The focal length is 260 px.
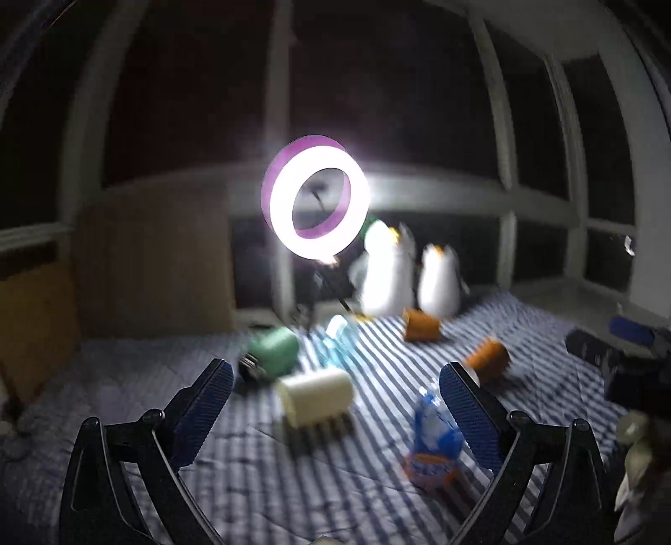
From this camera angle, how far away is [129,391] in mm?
355

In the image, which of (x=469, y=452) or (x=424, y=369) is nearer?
(x=469, y=452)

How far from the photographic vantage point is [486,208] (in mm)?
817

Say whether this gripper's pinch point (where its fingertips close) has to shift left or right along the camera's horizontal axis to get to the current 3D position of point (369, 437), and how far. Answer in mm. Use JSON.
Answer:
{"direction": "right", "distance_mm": 47}

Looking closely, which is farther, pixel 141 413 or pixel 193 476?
pixel 141 413

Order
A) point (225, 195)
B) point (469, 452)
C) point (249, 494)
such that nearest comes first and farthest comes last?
point (249, 494) → point (469, 452) → point (225, 195)

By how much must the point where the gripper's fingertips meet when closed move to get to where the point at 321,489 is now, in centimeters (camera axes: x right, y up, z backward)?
(-1.6, -19.6, -9.8)

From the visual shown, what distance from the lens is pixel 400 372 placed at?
0.464 metres

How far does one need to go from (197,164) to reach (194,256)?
0.276 meters

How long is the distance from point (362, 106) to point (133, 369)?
97.9cm

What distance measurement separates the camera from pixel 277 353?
0.453 meters

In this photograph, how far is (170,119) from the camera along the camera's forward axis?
54.6 centimetres

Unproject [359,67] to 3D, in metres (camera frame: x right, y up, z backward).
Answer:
(0.080, 0.749, -0.643)

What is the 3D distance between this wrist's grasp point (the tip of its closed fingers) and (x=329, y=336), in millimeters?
382

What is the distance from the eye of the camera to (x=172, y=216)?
573mm

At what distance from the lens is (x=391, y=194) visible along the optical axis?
0.728m

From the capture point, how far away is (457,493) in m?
0.200

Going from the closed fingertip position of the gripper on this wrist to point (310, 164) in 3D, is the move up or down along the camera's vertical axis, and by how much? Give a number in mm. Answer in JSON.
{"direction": "up", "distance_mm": 297}

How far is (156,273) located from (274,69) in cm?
68.7

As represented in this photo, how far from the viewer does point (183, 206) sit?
22.76 inches

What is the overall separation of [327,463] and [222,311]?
0.474 m

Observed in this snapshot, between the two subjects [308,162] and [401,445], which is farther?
[308,162]

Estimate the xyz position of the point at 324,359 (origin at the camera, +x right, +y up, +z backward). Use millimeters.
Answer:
(-23, -147, -514)

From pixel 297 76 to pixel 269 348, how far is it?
2.624ft

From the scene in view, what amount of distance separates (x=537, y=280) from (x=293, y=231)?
47.97 inches

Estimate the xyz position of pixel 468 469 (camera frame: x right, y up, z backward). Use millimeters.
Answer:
(165, -226, -229)

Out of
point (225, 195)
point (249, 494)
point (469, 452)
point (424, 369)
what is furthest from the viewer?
point (225, 195)
